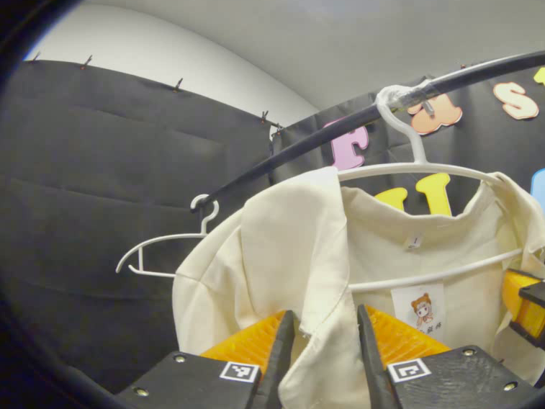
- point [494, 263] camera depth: 14 cm.
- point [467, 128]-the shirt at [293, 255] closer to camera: The shirt at [293, 255].
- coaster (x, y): Coaster not visible.
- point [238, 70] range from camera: 213 cm.
